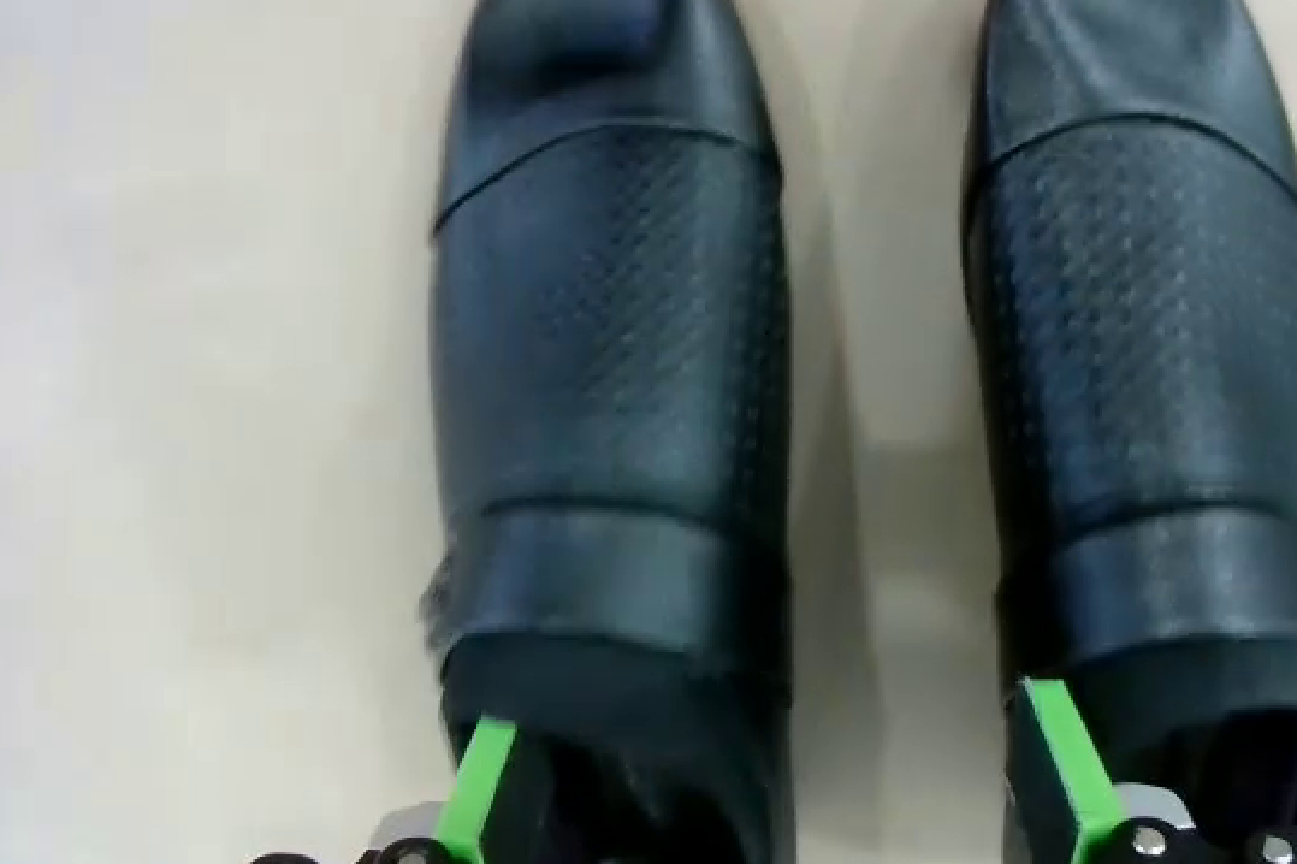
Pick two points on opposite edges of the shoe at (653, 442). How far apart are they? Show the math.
True span ≈ 7.4 cm
Edges: (437, 444), (788, 441)
Span in pixels = sqrt((788 - 437)^2 + (444 - 441)^2) = 351 px
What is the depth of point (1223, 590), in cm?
13.7
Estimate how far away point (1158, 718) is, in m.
0.13
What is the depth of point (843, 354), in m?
0.22
